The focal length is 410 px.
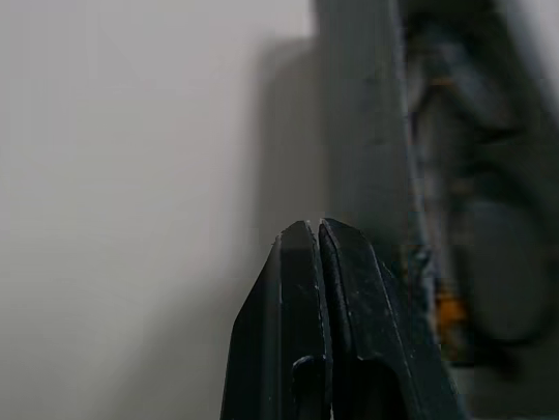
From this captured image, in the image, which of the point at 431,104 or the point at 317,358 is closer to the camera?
the point at 317,358

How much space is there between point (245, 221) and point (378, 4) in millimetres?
75

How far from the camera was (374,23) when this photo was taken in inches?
4.05

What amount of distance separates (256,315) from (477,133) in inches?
3.77

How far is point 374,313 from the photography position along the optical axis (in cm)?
6.3

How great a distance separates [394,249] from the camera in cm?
8.0

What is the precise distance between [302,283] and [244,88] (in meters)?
0.110

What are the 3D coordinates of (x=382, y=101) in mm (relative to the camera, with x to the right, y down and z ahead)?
(24, -26, 95)

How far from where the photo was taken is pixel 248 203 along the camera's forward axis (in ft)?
0.452

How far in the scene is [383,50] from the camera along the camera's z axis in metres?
0.097

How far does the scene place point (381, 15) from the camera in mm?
100

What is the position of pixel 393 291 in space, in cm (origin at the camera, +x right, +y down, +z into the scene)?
(1.9, 1.4, 6.8)

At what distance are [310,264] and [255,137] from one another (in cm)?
8.6

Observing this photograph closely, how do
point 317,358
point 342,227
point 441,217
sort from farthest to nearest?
point 441,217 → point 342,227 → point 317,358

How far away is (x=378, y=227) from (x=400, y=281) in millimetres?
17

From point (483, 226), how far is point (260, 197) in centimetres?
6.9

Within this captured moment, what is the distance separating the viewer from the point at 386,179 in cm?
8.9

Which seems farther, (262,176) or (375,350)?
(262,176)

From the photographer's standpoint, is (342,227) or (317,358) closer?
(317,358)

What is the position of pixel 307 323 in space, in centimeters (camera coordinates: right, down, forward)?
(0.4, 1.7, 6.2)

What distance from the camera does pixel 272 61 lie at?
16.3cm

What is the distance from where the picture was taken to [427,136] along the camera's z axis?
0.133 m

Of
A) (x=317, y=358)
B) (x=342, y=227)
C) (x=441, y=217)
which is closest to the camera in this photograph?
(x=317, y=358)
